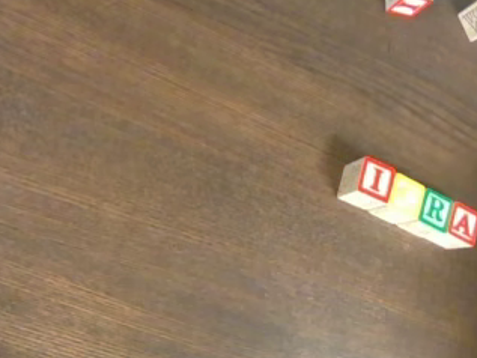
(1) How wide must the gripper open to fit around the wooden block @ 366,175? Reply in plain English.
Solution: A gripper closing on the wooden block @ 366,175 needs an opening of about 3.9 cm.
